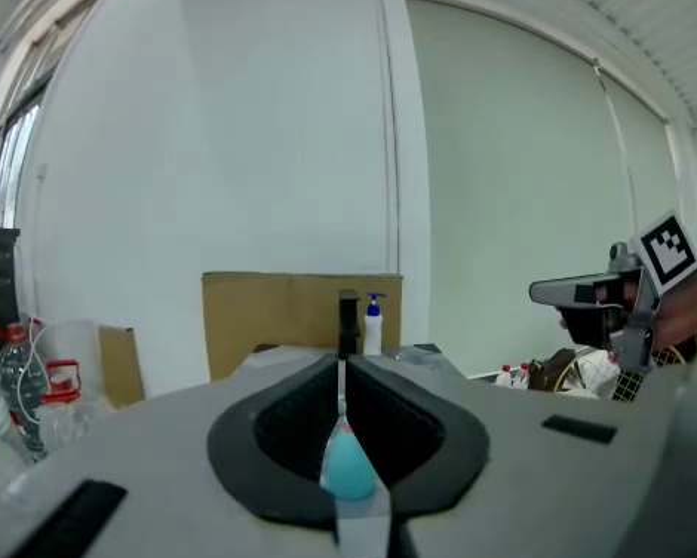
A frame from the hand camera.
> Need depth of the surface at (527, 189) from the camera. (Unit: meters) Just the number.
0.791
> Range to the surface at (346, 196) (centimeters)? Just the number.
63.3
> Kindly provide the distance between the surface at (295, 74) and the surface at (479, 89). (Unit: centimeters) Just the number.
81.9
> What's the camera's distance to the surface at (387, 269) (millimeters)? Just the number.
669
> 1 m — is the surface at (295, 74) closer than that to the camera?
Yep
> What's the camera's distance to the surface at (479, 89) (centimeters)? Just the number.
71.4
